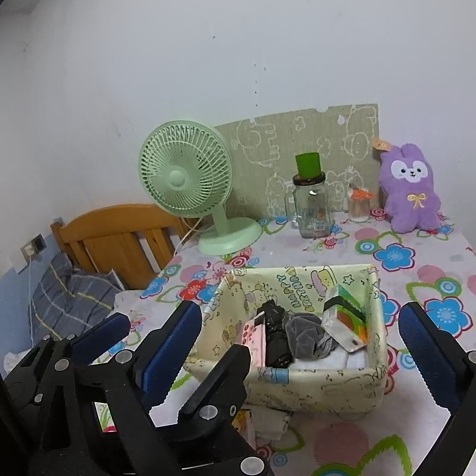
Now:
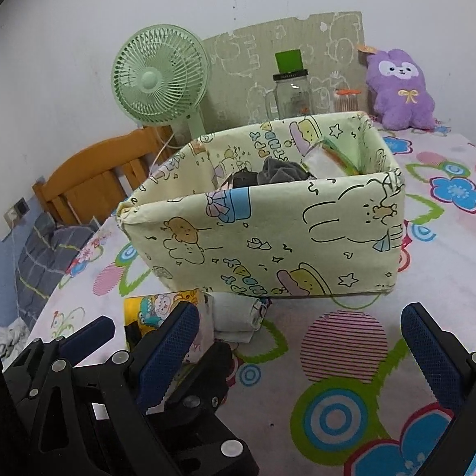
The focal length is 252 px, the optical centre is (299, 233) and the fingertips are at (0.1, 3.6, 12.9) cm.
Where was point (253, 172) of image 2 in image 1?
[279, 307]
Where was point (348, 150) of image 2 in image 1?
[357, 293]
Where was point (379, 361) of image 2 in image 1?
[362, 455]
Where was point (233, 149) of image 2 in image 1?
[262, 284]
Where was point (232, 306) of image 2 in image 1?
[268, 419]
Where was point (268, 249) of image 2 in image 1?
[296, 395]
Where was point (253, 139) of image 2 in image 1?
[279, 280]
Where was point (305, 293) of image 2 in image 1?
[318, 411]
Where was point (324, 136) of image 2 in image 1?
[338, 284]
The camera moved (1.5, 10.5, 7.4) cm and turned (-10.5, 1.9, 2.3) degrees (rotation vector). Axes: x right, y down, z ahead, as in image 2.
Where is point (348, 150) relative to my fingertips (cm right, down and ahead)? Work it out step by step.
In image 1: (357, 293)
Lens distortion: too large to triangulate
Depth ≈ 25.4 cm
Right of the camera ≈ 5.3 cm
Down from the camera ≈ -8.8 cm
From the fingertips = (right, down, depth) - fingertips = (5.3, -8.8, 25.4) - (0.1, 3.6, 12.9) = (5.2, -12.4, 12.5) cm
Would closing now pinch that exact spot? no
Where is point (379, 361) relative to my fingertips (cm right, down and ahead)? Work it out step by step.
In image 1: (362, 455)
Lens distortion: too large to triangulate
Depth ≈ 14.0 cm
Right of the camera ≈ 5.1 cm
Down from the camera ≈ 8.1 cm
From the fingertips = (right, down, depth) - fingertips = (5.1, 8.1, 14.0) - (0.1, 3.6, 12.9) = (5.0, 4.5, 1.1) cm
Would closing now pinch that exact spot? no
